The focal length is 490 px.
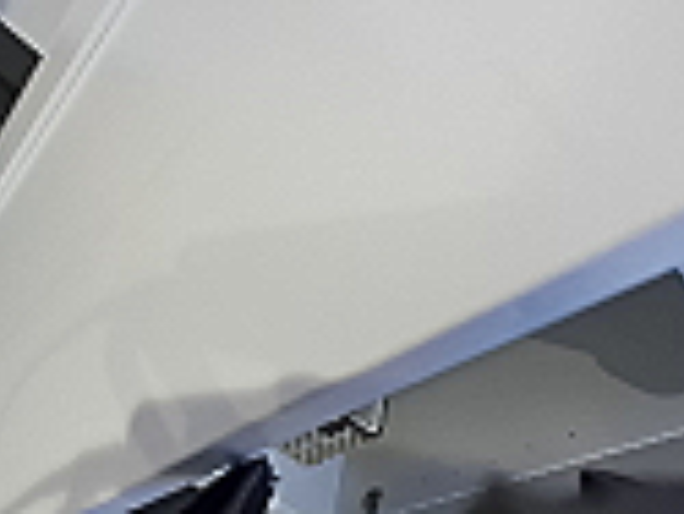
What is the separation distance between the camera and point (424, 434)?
93.9cm

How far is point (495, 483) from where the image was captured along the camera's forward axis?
2.492ft

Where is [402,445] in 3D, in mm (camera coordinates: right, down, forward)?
(118, 372, 958)

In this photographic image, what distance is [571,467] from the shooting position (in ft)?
2.272

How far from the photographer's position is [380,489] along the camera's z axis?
92.0cm

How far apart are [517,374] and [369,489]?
359 millimetres

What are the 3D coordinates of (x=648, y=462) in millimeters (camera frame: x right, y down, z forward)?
(391, 262, 627)

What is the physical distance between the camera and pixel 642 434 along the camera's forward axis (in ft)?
2.150

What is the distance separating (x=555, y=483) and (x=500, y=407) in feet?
0.575

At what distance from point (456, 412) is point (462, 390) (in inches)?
1.85

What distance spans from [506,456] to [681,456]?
0.805 feet

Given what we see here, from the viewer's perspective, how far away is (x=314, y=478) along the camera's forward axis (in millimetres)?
971

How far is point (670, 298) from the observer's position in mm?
763

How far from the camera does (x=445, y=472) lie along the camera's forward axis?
84.0 cm

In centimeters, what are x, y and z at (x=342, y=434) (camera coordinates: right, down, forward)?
(0.0, 32.7, 89.3)

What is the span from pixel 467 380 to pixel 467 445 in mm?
142

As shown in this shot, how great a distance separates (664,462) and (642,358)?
163 millimetres

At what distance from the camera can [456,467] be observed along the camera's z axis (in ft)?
2.730
